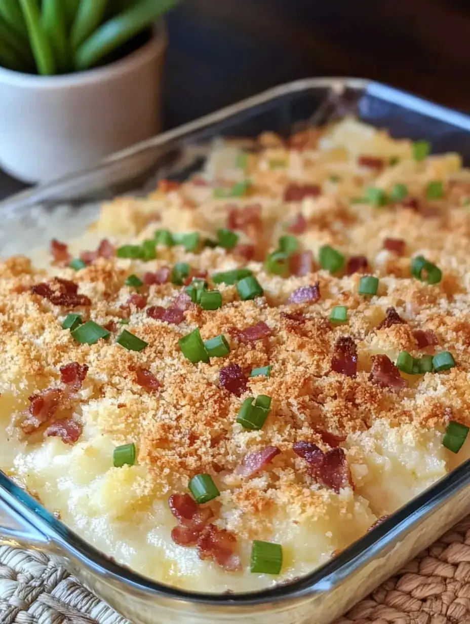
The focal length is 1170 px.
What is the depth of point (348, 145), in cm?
65.3
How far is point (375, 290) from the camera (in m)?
0.486
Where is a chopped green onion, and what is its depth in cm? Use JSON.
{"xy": [231, 276], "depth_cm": 49.6}
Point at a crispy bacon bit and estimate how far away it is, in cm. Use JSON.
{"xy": [61, 293], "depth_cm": 48.0}
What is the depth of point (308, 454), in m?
0.420
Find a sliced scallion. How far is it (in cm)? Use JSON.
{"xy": [90, 333], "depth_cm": 46.1}
